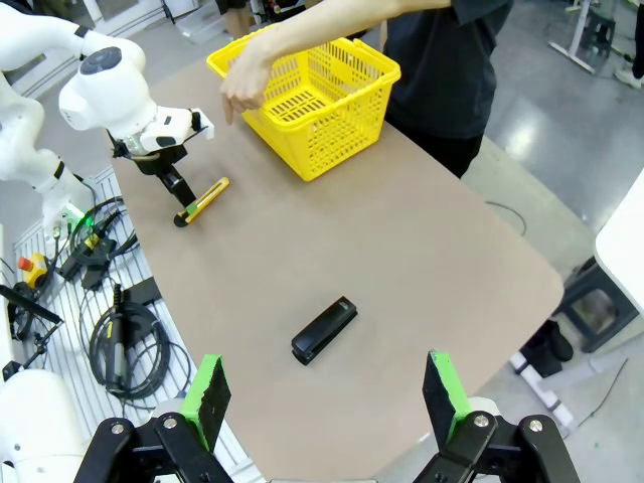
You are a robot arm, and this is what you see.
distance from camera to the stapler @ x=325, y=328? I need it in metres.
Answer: 0.530 m
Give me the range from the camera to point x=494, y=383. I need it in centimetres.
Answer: 126.7 cm
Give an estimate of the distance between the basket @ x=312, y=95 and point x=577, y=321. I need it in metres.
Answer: 1.355 m
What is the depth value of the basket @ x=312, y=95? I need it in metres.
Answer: 0.850 m
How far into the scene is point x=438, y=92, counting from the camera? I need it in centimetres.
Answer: 75.5 cm
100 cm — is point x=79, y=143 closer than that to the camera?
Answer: no
